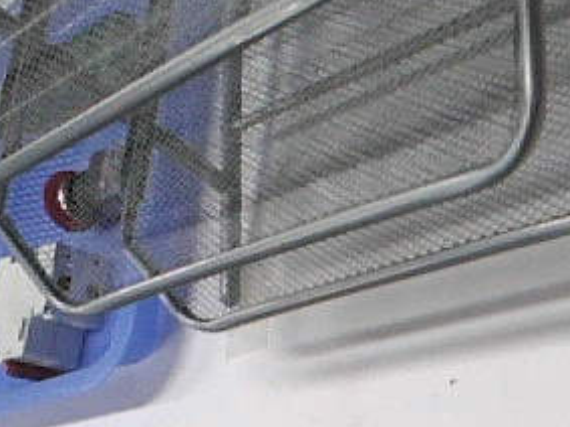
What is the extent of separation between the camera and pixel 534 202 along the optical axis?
1.052 feet

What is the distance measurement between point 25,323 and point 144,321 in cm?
9.4

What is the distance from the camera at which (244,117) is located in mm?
514

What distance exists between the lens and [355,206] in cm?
28.7

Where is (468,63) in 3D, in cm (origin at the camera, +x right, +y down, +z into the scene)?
(7.7, -6.3, 41.4)

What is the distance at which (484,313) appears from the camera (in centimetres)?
37.5

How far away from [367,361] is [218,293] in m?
0.074

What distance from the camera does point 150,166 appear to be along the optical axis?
471mm

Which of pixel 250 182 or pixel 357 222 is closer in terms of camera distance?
pixel 357 222

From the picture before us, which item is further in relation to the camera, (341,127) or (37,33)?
(341,127)

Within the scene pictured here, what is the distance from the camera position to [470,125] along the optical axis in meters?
0.404

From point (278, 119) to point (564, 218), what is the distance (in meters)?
0.227

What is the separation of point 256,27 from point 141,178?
23.0cm

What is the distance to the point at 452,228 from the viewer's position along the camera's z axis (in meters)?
0.361

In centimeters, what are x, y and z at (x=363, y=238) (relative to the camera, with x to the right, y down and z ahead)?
(3.2, 1.0, 40.8)

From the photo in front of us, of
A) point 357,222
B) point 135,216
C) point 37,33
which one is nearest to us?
point 357,222

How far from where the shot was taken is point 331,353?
1.433 ft

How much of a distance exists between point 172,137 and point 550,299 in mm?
211

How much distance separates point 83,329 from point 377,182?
0.243 meters

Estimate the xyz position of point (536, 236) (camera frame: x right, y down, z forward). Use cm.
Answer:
(7.9, 0.7, 30.7)

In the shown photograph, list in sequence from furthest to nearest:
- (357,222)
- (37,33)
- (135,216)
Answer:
(135,216) > (37,33) > (357,222)

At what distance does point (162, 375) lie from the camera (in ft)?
1.748
